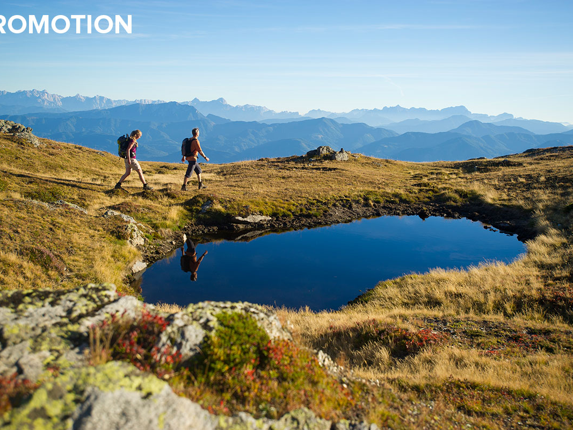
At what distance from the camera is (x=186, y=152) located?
24.6 metres

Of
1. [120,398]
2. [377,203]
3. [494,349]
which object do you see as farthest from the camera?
[377,203]

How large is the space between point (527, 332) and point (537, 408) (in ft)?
15.4

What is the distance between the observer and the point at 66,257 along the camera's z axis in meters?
13.0

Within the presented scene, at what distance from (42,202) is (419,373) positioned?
19474 millimetres

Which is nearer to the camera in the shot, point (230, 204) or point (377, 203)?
point (230, 204)

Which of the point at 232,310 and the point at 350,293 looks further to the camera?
the point at 350,293

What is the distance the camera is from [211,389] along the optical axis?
16.4ft

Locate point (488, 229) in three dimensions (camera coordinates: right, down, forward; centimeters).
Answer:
(1733, 127, 2754)

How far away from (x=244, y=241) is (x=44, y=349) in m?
17.2

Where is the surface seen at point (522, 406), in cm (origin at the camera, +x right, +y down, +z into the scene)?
(478, 389, 654)

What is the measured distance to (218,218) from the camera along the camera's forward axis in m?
23.3

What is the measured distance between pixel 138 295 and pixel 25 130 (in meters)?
45.1

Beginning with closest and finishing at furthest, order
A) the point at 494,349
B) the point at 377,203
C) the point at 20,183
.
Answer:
the point at 494,349
the point at 20,183
the point at 377,203

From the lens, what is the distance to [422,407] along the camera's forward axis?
6295 millimetres

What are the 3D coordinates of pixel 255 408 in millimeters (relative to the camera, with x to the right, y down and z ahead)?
(-484, 3016, 4893)

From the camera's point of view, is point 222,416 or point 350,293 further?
point 350,293

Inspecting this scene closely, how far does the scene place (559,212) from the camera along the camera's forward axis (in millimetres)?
25919

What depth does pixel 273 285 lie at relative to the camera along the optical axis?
15.7 m

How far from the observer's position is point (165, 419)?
3835 millimetres

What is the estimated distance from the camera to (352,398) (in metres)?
5.89

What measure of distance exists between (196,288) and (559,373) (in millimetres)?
12803

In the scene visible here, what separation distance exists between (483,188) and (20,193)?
1720 inches
